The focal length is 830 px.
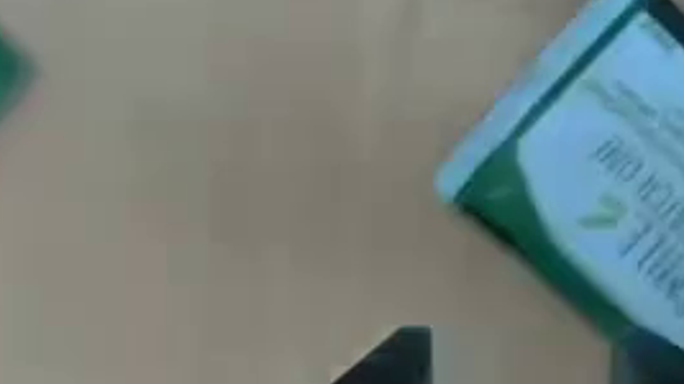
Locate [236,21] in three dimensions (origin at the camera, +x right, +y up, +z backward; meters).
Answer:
(-0.015, 0.025, -0.123)

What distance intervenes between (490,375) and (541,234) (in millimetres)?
24

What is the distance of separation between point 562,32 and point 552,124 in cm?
1.2

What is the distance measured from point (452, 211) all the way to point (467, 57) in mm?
22

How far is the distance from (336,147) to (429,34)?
2.1 centimetres

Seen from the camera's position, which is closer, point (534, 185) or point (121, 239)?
point (534, 185)

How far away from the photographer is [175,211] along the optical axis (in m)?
0.132

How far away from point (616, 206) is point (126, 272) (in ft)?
0.252

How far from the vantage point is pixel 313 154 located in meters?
0.124

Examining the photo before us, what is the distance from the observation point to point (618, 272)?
112 millimetres

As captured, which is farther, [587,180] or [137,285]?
[137,285]

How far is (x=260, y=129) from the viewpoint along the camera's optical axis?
12.5cm

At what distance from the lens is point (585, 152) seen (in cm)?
11.1

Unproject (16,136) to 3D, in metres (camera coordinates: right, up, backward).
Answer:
(-0.051, 0.009, -0.137)

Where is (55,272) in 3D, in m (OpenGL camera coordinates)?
(-0.047, -0.013, -0.140)

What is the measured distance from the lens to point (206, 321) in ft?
0.439

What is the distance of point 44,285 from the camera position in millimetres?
141

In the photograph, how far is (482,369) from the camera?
122 millimetres

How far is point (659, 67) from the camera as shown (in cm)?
10.6

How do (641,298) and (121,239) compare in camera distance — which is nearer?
(641,298)

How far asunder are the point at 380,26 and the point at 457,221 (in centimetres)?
3.0
